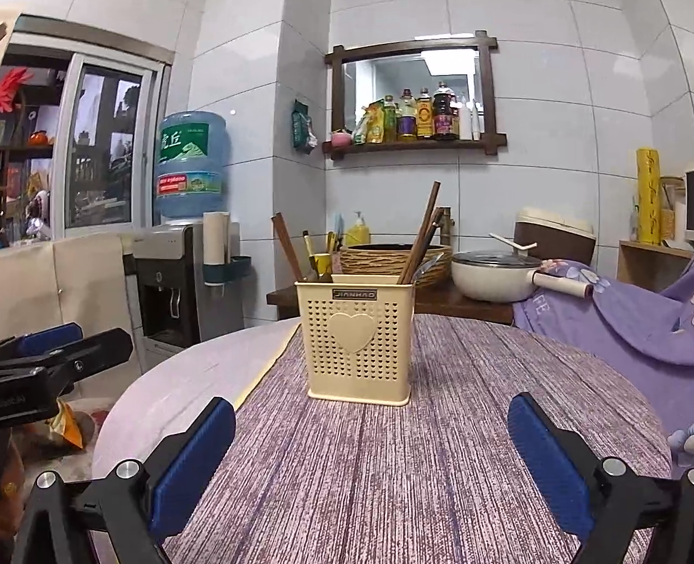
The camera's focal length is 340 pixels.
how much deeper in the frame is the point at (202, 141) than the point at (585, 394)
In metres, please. 0.673 metres
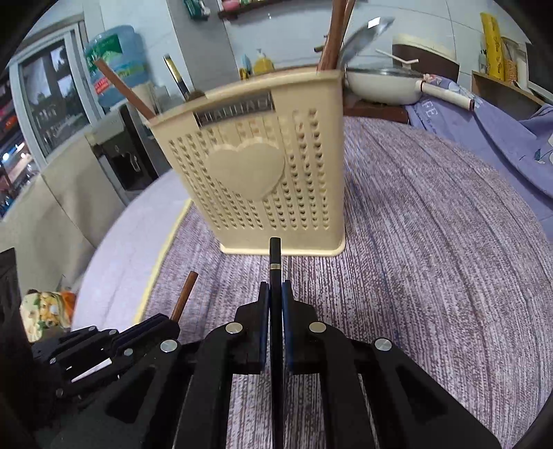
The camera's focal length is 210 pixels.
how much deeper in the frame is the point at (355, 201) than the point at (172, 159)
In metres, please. 0.096 metres
